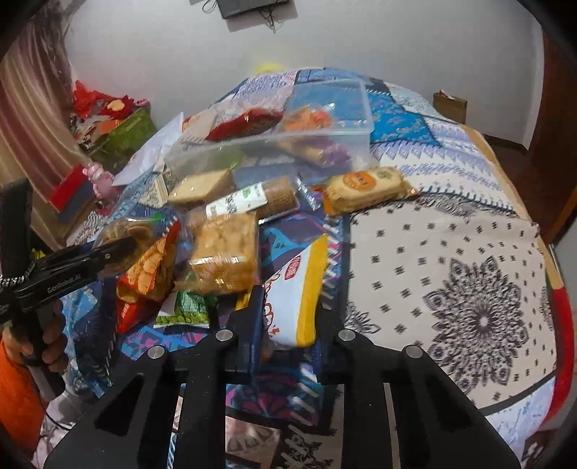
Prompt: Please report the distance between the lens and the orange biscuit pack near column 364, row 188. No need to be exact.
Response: 18 centimeters.

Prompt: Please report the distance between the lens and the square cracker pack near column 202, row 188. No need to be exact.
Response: 23 centimeters.

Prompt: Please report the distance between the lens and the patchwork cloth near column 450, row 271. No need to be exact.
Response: 13 centimeters.

